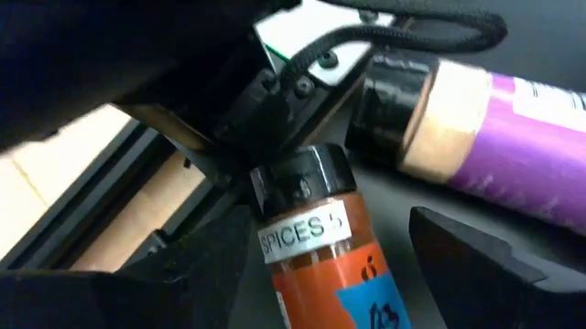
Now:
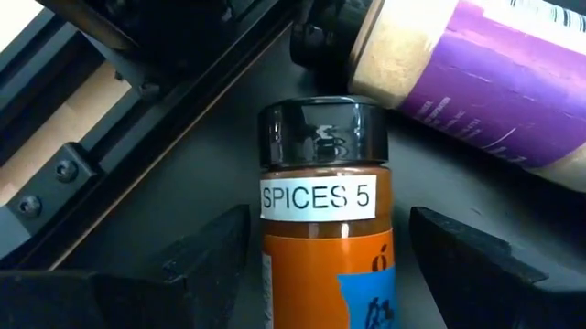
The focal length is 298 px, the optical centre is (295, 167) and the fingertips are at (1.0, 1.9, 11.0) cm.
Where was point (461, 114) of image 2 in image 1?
[506, 188]
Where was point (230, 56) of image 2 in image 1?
[287, 148]
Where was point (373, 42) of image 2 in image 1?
[420, 134]
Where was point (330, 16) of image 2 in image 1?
[380, 115]
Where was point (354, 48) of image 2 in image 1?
[404, 139]
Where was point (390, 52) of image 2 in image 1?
[436, 141]
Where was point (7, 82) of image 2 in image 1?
[102, 179]
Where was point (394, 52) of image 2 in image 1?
[439, 141]
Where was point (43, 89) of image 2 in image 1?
[128, 182]
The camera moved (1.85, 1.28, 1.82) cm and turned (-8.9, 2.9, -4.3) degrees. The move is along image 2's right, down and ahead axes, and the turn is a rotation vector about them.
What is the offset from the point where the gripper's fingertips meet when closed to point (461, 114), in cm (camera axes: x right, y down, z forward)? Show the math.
Same point in image 1: (506, 188)
Lens distortion: small
With the camera's turn undone = (506, 188) rotated by (8.9, -2.9, 4.3) degrees = (483, 156)
Disparity in y = 156 - 114 = 42 px
Pixels from centre = 156 - 167 = -11 px
Depth = (focal length · move down - pixels from centre · move ahead) / disparity = (298 · 1.28 - (-11) · 1.82) / 42 = (381.44 - (-20.02)) / 42 = 401.46 / 42 = 9.6 cm
Right of the camera = (x - centre x) · depth / focal length = (461 - 295) · 9.6 / 298 = 5.3 cm
Down from the camera = (y - centre y) · depth / focal length = (114 - 167) · 9.6 / 298 = -1.7 cm
From the fingertips = (right, down, depth) - fingertips = (5.3, -1.7, 9.6) - (1.0, 1.9, 11.0) = (4.3, -3.6, -1.4) cm
If I closed now, would that point be between the fingertips? no
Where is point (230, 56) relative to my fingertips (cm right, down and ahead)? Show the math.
Same point in image 1: (287, 148)
Lens distortion: small
With the camera's turn undone = (287, 148) rotated by (8.9, -2.9, 4.3) degrees = (275, 99)
Disparity in x = 275 - 230 = 45 px
Pixels from centre = 275 - 295 = -20 px
Depth = (focal length · move right - pixels from centre · move ahead) / disparity = (298 · 1.85 - (-20) · 1.82) / 45 = (551.3 - (-36.4)) / 45 = 587.7 / 45 = 13.1 cm
Right of the camera = (x - centre x) · depth / focal length = (230 - 295) · 13.1 / 298 = -2.9 cm
Down from the camera = (y - centre y) · depth / focal length = (56 - 167) · 13.1 / 298 = -4.9 cm
From the fingertips = (right, down, depth) - fingertips = (-2.9, -4.9, 13.1) - (1.0, 1.9, 11.0) = (-3.9, -6.8, 2.1) cm
If I closed now, would that point be between the fingertips? no
